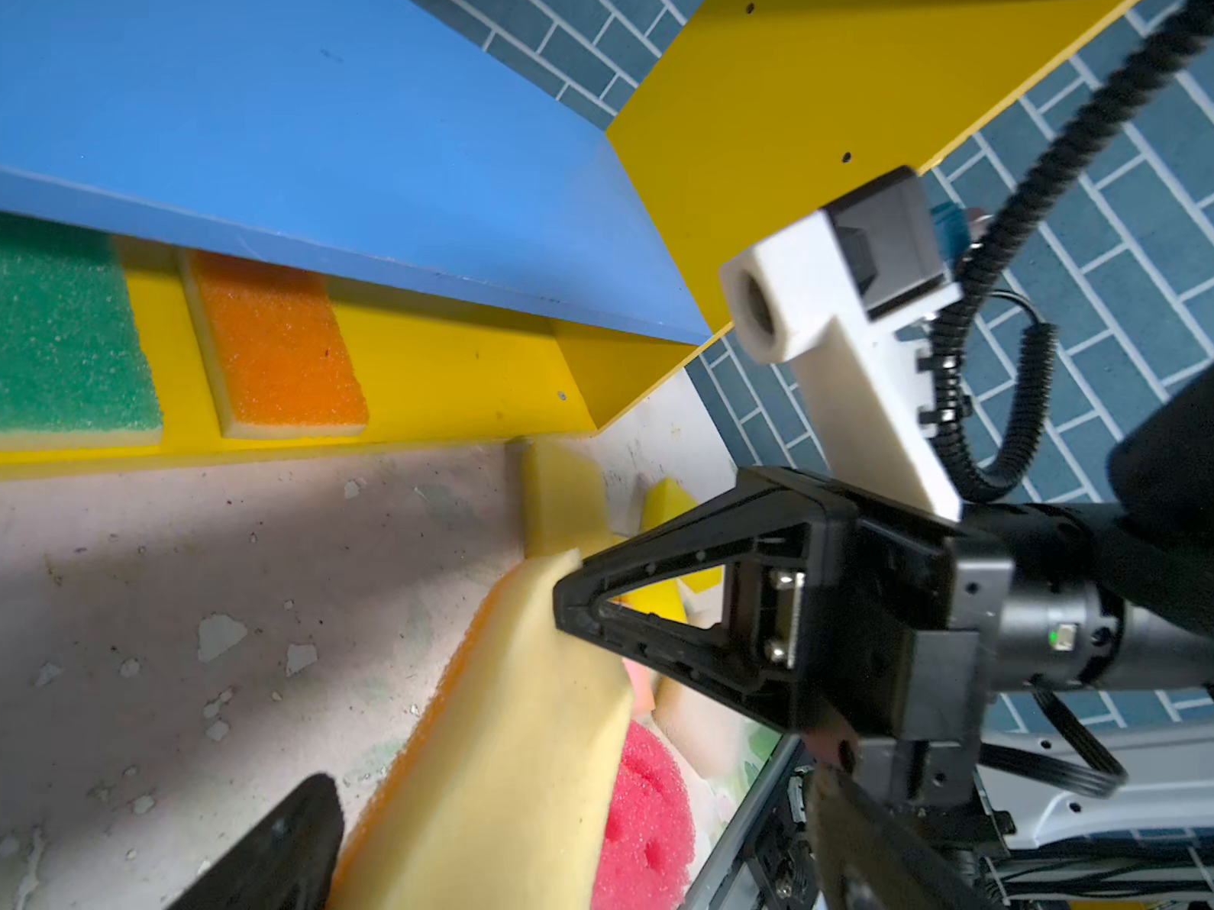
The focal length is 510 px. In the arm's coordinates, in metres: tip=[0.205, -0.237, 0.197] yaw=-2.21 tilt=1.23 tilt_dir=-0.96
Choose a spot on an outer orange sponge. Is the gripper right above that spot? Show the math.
Outer orange sponge: pixel (280, 373)
Spot straight below the gripper: (493, 809)
Offset right in the picture ≈ -0.062 m
Offset up in the picture ≈ 0.196 m
Picture right, in the arm's axes = (cos(yaw), sin(yaw)) = (cos(-2.21), sin(-2.21)) = (-0.597, -0.803)
Picture up, in the arm's axes = (-sin(yaw), cos(yaw)) = (0.803, -0.597)
Move = offset right × picture right + offset up × picture up = -0.062 × (-0.597, -0.803) + 0.196 × (0.803, -0.597) = (0.194, -0.067) m
New position = tip + move = (0.205, -0.237) + (0.194, -0.067) = (0.399, -0.304) m
Length of the move = √(0.194² + (-0.067)²) = 0.205 m
Lined up (within 0.02 m)? 0.205 ≥ 0.02, so no
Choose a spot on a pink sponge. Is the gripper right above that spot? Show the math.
Pink sponge: pixel (642, 879)
Spot straight below the gripper: (493, 809)
Offset right in the picture ≈ 0.190 m
Offset up in the picture ≈ -0.003 m
Picture right, in the arm's axes = (cos(yaw), sin(yaw)) = (cos(-2.21), sin(-2.21)) = (-0.597, -0.803)
Picture up, in the arm's axes = (-sin(yaw), cos(yaw)) = (0.803, -0.597)
Move = offset right × picture right + offset up × picture up = 0.190 × (-0.597, -0.803) + (-0.003) × (0.803, -0.597) = (-0.116, -0.151) m
New position = tip + move = (0.205, -0.237) + (-0.116, -0.151) = (0.089, -0.388) m
Length of the move = √((-0.116)² + (-0.151)²) = 0.190 m
Lined up (within 0.02 m)? 0.190 ≥ 0.02, so no
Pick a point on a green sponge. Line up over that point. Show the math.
Green sponge: pixel (20, 342)
Spot straight below the gripper: (493, 809)
Offset right in the picture ≈ -0.144 m
Offset up in the picture ≈ 0.153 m
Picture right, in the arm's axes = (cos(yaw), sin(yaw)) = (cos(-2.21), sin(-2.21)) = (-0.597, -0.803)
Picture up, in the arm's axes = (-sin(yaw), cos(yaw)) = (0.803, -0.597)
Move = offset right × picture right + offset up × picture up = -0.144 × (-0.597, -0.803) + 0.153 × (0.803, -0.597) = (0.209, 0.024) m
New position = tip + move = (0.205, -0.237) + (0.209, 0.024) = (0.414, -0.213) m
Length of the move = √(0.209² + 0.024²) = 0.210 m
Lined up already (within 0.02 m)? 0.210 ≥ 0.02, so no
